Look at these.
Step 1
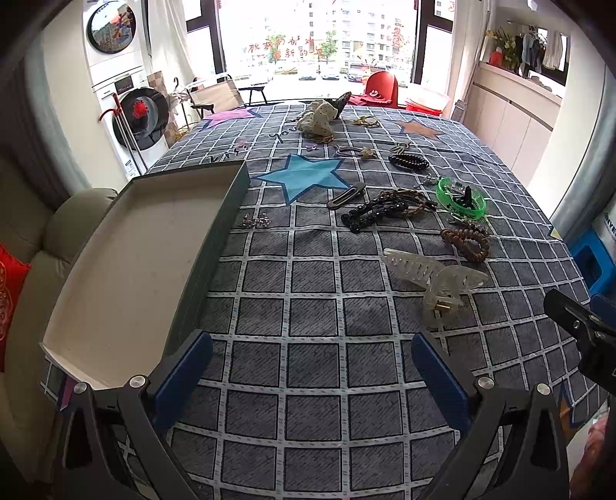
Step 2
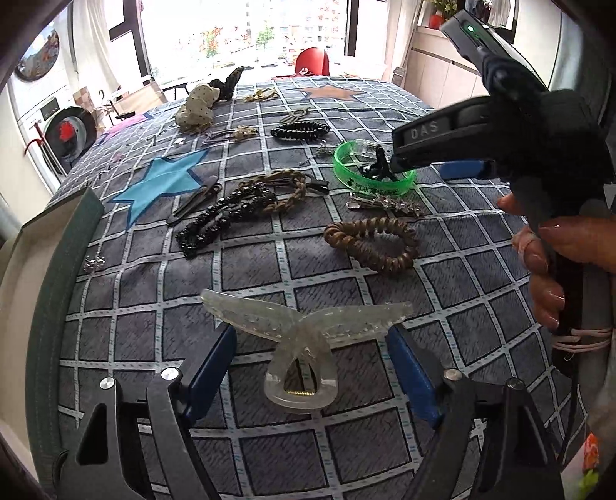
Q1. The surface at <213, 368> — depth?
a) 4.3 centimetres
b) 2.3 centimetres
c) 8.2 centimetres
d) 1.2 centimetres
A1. c

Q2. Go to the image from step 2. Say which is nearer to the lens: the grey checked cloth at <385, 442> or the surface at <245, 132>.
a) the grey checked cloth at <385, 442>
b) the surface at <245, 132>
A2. a

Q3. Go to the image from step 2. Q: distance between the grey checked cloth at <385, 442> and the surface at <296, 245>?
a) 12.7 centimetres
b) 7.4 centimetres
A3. a

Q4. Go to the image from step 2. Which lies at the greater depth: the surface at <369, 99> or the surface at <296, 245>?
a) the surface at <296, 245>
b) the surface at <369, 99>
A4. b

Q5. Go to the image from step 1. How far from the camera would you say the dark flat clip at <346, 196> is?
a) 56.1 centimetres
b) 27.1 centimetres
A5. b

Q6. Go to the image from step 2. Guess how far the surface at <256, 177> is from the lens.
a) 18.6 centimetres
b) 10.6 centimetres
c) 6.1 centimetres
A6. a

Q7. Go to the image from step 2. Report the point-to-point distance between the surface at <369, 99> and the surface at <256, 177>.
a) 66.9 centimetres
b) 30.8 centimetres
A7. b

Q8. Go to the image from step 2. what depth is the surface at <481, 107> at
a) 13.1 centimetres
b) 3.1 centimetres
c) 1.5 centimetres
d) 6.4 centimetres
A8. d

